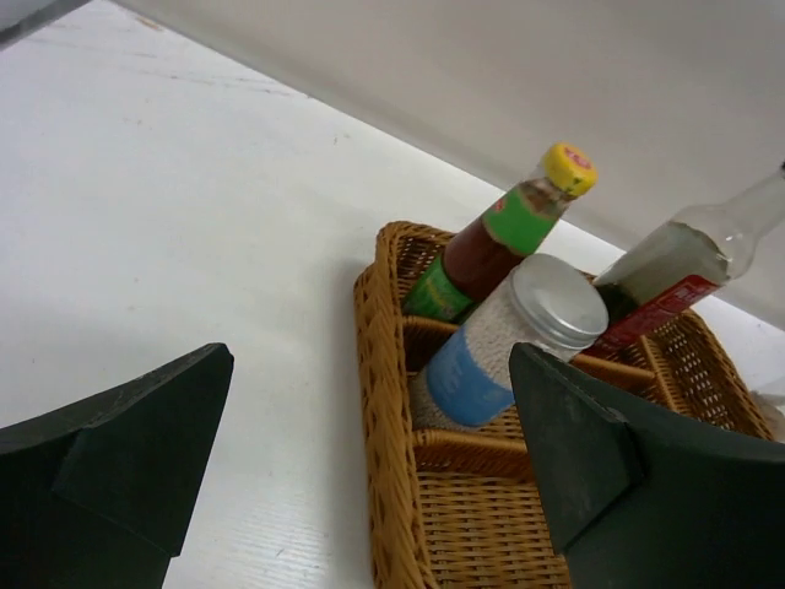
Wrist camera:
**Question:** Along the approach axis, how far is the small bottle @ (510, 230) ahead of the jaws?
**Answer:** 13.9 cm

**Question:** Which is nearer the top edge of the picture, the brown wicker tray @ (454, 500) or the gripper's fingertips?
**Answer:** The gripper's fingertips

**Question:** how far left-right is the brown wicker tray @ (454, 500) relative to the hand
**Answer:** 5.4 cm to the right

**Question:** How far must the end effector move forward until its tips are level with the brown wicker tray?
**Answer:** 2.1 cm

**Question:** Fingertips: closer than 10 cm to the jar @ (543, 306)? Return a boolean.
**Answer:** False

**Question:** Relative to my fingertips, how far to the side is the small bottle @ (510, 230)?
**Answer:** 8.3 cm to the right

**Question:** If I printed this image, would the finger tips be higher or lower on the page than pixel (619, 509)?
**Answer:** Higher

